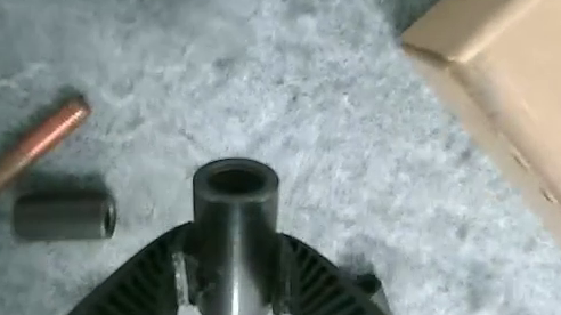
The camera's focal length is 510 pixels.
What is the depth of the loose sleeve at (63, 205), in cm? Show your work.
True size ≈ 2.1 cm
Edges: (62, 186), (65, 240)
Size in pixels = √((65 − 62)² + (240 − 186)²) = 54 px
Distance = focal length × true size / size in pixels = 510 × 2.1 / 54 = 19.8 cm
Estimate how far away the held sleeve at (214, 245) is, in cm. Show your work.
True size ≈ 2.3 cm
Edges: (179, 249), (280, 239)
Size in pixels = √((280 − 179)² + (249 − 239)²) = 101 px
Distance = focal length × true size / size in pixels = 510 × 2.3 / 101 = 11.6 cm
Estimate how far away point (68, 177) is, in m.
0.198
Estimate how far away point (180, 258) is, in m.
0.114
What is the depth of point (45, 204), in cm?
19.1
